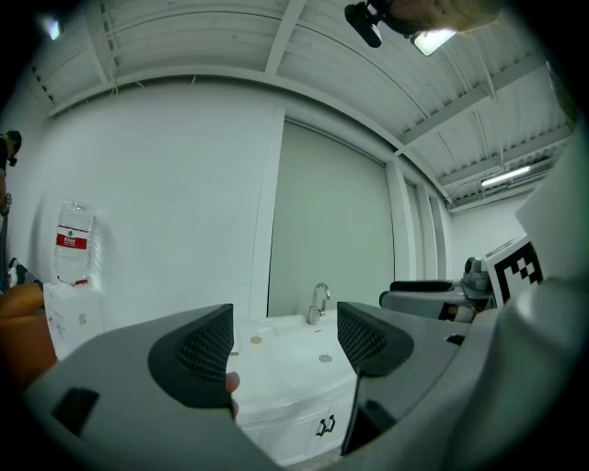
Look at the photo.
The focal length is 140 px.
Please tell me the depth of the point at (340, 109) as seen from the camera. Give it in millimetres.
1115
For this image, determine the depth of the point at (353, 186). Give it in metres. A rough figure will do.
1.35
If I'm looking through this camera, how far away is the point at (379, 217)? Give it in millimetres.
1434
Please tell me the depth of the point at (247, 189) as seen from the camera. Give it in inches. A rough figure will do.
30
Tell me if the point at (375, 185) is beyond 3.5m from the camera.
Nope.
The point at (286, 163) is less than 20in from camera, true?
Nope.
